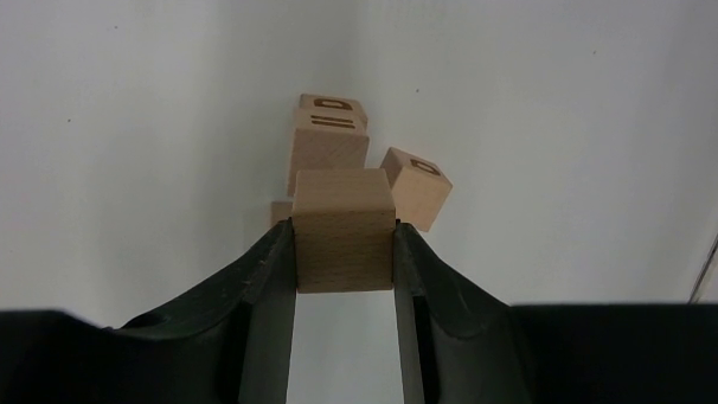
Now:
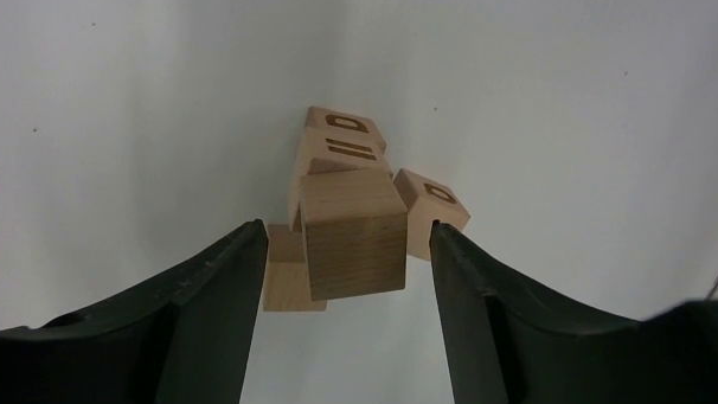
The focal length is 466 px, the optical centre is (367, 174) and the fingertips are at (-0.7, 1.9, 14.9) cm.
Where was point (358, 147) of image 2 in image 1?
[340, 120]
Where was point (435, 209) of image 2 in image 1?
[419, 178]
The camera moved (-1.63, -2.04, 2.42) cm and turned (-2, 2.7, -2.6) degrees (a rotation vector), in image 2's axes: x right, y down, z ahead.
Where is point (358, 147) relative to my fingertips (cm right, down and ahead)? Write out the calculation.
Same point in image 1: (340, 120)
Lens distortion: small
Without the rotation = (340, 120) rotated by (2, -2.7, 2.6) degrees = (321, 102)
Shift in y = 102 - 147 = -45 px
Pixels from centre = 102 - 174 = -72 px
Depth = (focal length * move down - pixels from centre * move ahead) / shift = (466 * (-2.04) - (-72) * 2.42) / (-45) = (-950.64 - (-174.24)) / (-45) = -776.4 / (-45) = 17.3 cm
Right of the camera = (x - centre x) * depth / focal length = (358 - 367) * 17.3 / 466 = -0.3 cm
Down from the camera = (y - centre y) * depth / focal length = (147 - 174) * 17.3 / 466 = -1.0 cm
Offset = (right, down, depth) - fingertips = (-0.3, -1.0, 17.3) - (-0.7, 1.9, 14.9) = (0.4, -2.9, 2.4) cm
Would the fingertips close on that exact spot? no
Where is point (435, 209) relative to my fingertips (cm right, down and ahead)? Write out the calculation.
Same point in image 1: (419, 178)
Lens distortion: small
Without the rotation = (419, 178) rotated by (2, -2.7, 2.6) degrees = (397, 164)
Shift in y = 164 - 209 = -45 px
Pixels from centre = 164 - 174 = -10 px
Depth = (focal length * move down - pixels from centre * move ahead) / shift = (466 * (-2.04) - (-10) * 2.42) / (-45) = (-950.64 - (-24.2)) / (-45) = -926.44 / (-45) = 20.6 cm
Right of the camera = (x - centre x) * depth / focal length = (435 - 367) * 20.6 / 466 = 3.0 cm
Down from the camera = (y - centre y) * depth / focal length = (209 - 174) * 20.6 / 466 = 1.5 cm
Offset = (right, down, depth) - fingertips = (3.0, 1.5, 20.6) - (-0.7, 1.9, 14.9) = (3.7, -0.4, 5.7) cm
Would the fingertips close on that exact spot? no
